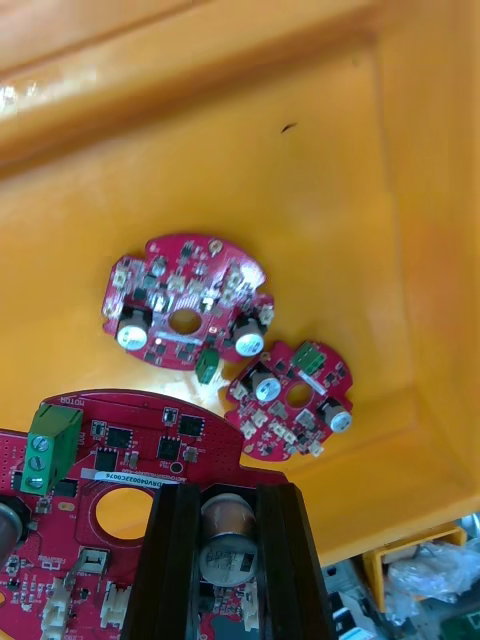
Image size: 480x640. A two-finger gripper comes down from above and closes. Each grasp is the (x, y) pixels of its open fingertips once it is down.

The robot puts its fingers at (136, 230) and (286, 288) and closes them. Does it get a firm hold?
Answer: Yes

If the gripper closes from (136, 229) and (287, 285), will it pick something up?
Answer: Yes

